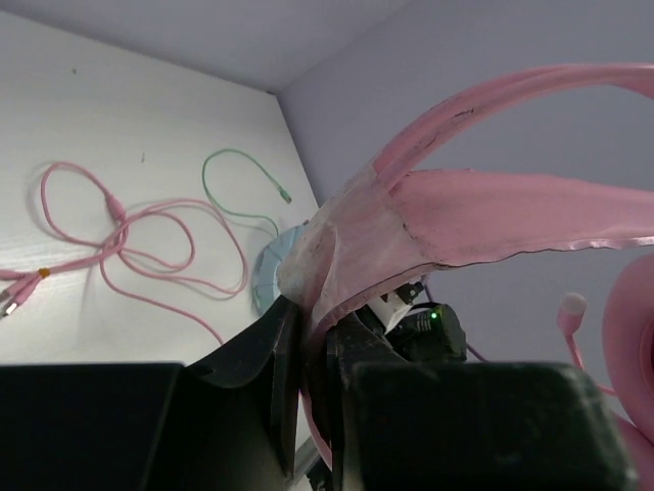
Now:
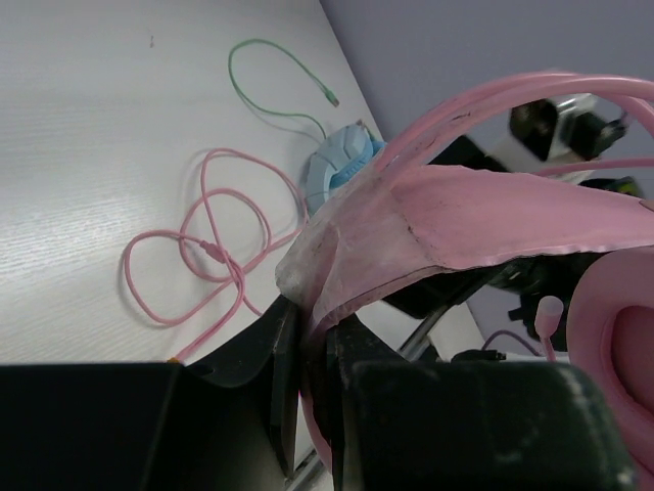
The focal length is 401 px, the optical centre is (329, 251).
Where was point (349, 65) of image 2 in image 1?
[303, 166]
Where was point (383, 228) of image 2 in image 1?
moved
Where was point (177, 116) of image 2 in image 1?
[157, 219]
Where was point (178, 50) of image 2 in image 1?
[163, 163]
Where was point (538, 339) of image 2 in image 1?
hidden
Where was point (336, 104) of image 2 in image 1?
[289, 201]
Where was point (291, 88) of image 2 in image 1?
[253, 190]
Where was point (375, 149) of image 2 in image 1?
hidden
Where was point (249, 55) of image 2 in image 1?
[220, 163]
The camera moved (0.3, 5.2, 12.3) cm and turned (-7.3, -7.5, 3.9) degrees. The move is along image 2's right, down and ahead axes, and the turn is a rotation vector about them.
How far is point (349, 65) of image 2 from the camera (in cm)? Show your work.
Match in image 1: (303, 166)
Lens distortion: small
With the camera's turn undone = (303, 166) rotated by (7.3, 7.5, -3.9) degrees = (348, 111)
Shift in y = 111 - 65 = 46 px
Pixels from centre = 111 - 251 = -140 px
Depth = (focal length * move down - pixels from centre * move ahead) / shift = (401 * 5.2 - (-140) * 12.3) / 46 = (2085.2 - (-1722)) / 46 = 3807.2 / 46 = 82.8 cm
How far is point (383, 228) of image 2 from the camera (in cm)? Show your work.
Match in image 1: it moved, so can't triangulate
Depth ≈ 10.5 cm
